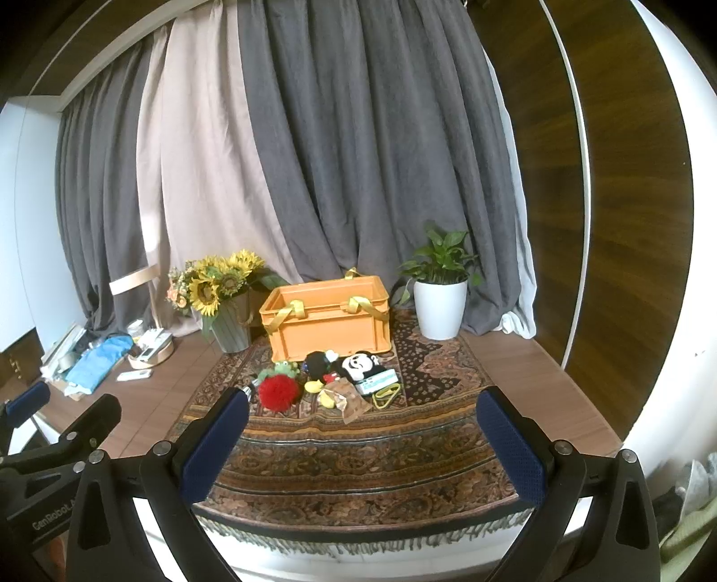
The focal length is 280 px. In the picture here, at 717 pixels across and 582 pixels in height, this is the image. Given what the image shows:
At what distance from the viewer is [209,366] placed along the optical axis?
651mm

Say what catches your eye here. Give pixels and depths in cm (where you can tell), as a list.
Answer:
- potted plant (439, 305): 63.9 cm
- black-and-white mouse plush (356, 365): 54.1 cm
- yellow band (388, 394)
- orange crate (330, 320): 61.0 cm
- vase (224, 305)
- patterned cloth (359, 452): 38.6 cm

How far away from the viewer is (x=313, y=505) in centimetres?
29.8

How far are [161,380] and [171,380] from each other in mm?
42

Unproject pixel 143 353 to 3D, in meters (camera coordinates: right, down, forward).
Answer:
(-0.661, 0.138, 0.631)

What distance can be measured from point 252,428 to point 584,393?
2.170 ft

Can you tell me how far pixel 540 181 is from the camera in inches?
19.24

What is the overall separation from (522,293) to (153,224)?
1.144m

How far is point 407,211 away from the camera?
2.367 feet

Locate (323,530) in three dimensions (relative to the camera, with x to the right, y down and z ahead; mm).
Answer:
(-49, 282, 260)

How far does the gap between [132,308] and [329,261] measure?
806 mm

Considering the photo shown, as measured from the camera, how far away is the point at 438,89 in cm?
50.0

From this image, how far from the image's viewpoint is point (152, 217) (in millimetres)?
683

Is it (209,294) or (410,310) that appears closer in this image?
(209,294)

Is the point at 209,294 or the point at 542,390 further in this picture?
the point at 209,294

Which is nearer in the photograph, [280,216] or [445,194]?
[445,194]

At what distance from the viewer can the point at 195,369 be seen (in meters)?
0.636

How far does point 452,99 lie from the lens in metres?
0.486
